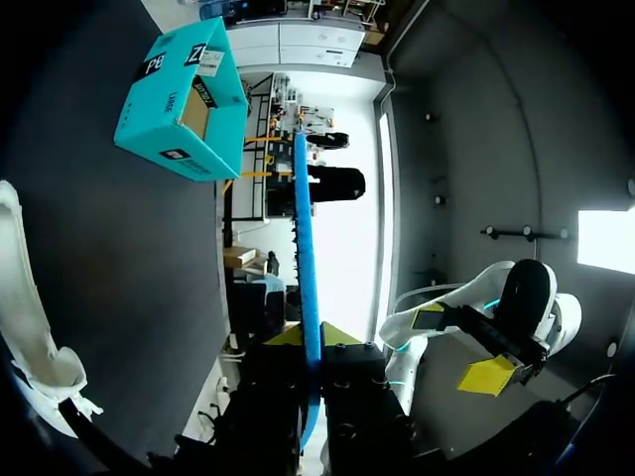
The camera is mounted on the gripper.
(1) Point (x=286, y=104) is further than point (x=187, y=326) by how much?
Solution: 2.30 m
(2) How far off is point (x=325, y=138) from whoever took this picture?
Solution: 2.36 m
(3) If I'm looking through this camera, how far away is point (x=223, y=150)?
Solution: 0.59 m
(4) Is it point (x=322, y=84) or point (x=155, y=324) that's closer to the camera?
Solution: Point (x=155, y=324)
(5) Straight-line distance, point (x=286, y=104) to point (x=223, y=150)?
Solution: 2.93 m
